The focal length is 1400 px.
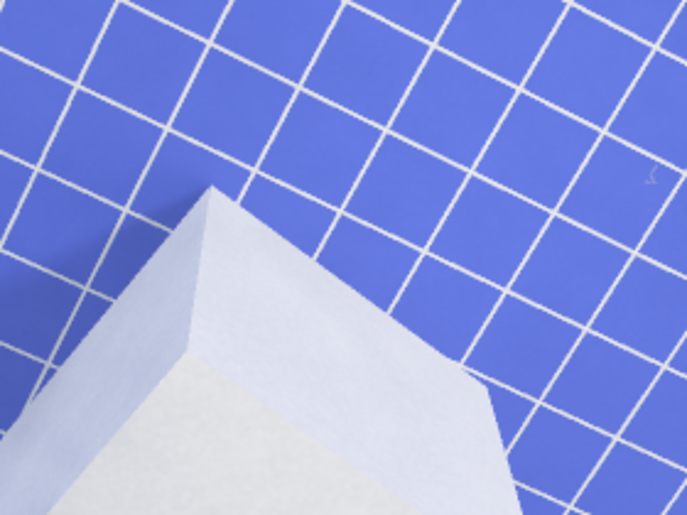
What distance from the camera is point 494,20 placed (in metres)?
0.151

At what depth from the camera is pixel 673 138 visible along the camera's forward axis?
0.158 m

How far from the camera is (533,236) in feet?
0.530

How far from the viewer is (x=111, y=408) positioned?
5.11 inches

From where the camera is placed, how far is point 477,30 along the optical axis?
0.152 metres

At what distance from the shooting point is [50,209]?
0.158m

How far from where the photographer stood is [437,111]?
15.5cm

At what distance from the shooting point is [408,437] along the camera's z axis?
139mm
